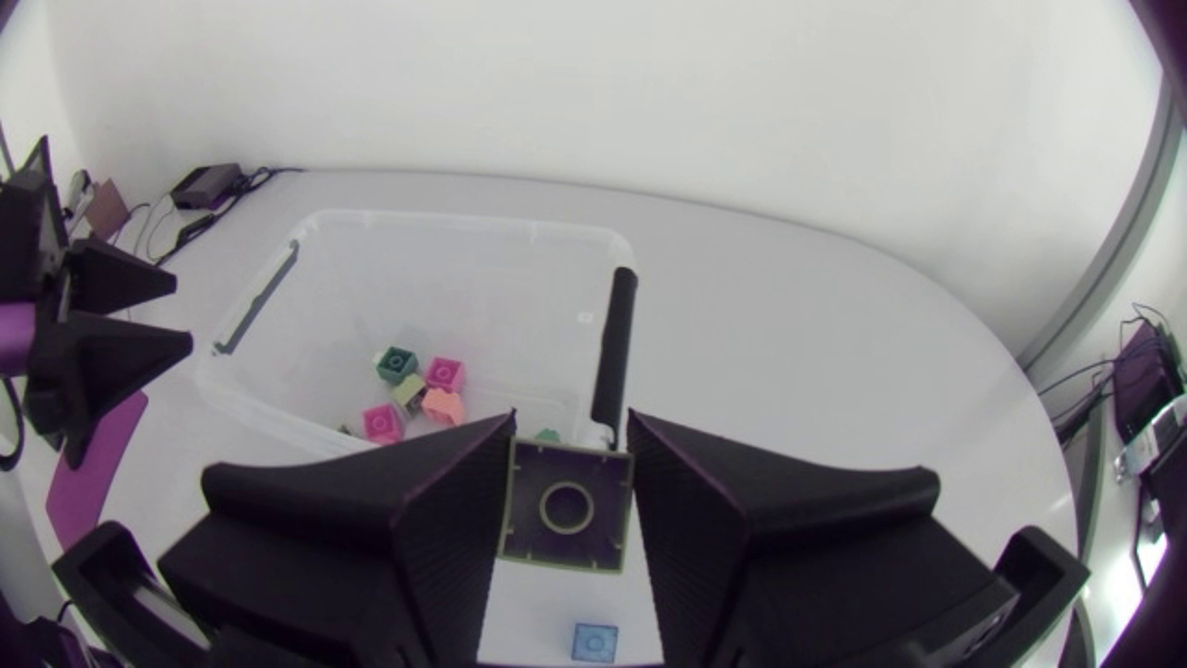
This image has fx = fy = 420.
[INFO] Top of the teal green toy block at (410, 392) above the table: 34 mm.
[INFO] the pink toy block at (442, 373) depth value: 395 mm.
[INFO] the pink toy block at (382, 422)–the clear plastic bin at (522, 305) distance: 172 mm.
